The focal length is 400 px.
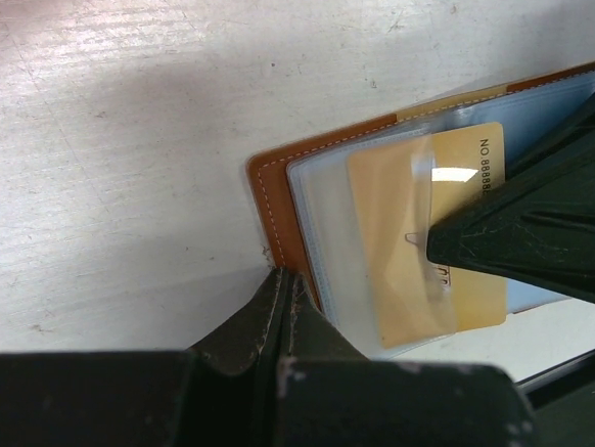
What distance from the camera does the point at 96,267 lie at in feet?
0.423

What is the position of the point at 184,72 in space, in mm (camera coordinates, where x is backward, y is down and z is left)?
(-120, -45, 34)

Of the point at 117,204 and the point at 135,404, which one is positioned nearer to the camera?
the point at 135,404

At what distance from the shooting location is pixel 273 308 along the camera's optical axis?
4.09 inches

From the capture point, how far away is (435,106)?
0.151m

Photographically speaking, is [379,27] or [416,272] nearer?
[379,27]

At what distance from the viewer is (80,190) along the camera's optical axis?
0.395 ft

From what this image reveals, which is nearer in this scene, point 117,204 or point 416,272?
point 117,204

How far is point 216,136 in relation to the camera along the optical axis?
0.129 metres

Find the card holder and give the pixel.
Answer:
(273, 184)

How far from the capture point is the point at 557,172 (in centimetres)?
12.3

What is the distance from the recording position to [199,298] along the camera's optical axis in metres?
0.144

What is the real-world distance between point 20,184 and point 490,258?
151mm

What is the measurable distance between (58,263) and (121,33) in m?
0.071

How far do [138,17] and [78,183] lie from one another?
5.0cm

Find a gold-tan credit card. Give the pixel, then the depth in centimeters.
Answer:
(406, 240), 15.6 centimeters

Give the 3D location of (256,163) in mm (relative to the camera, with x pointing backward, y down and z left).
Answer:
(-136, -20, 14)

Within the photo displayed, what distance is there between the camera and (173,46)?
0.117 m

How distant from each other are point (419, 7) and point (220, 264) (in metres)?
0.113
